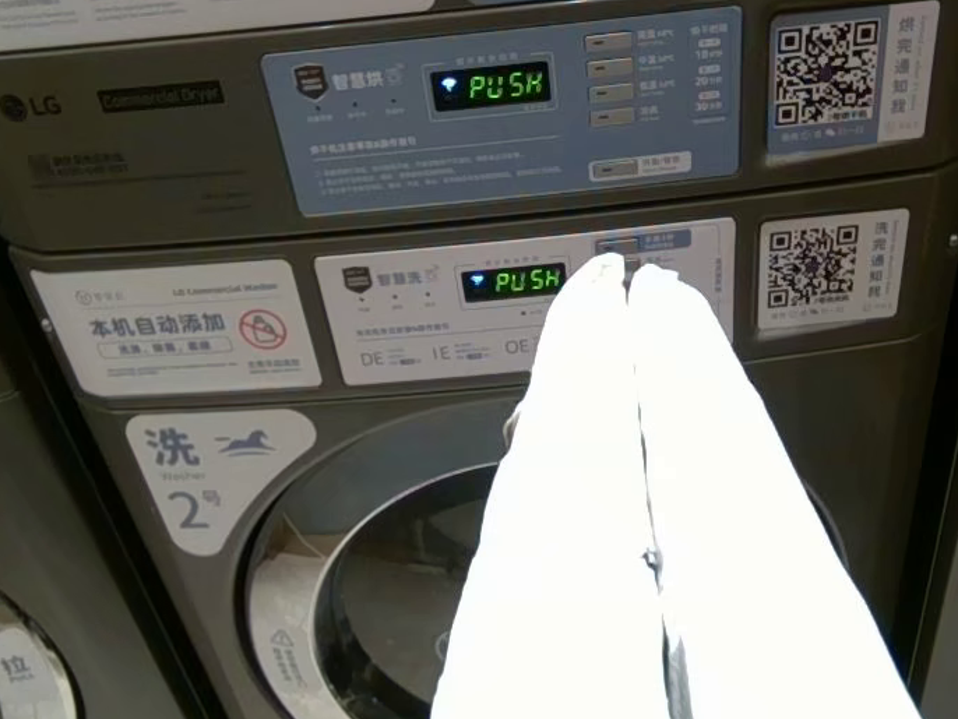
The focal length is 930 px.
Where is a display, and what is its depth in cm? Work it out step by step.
Position in the image: (495, 84)
Opposite edges: (433, 92), (551, 80)
Size in the image = √((551 - 433)² + (92 - 80)²) = 119 px
True size ≈ 7.1 cm
Distance = focal length · true size / size in the image = 930 · 7.1 / 119 = 55.5 cm
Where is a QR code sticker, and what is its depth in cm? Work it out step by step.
Position in the image: (824, 63)
Opposite edges: (774, 77), (877, 70)
Size in the image = √((877 - 774)² + (77 - 70)²) = 103 px
True size ≈ 6.3 cm
Distance = focal length · true size / size in the image = 930 · 6.3 / 103 = 56.9 cm
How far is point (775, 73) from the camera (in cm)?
56.0
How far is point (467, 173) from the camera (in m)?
0.583
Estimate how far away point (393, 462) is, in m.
0.729
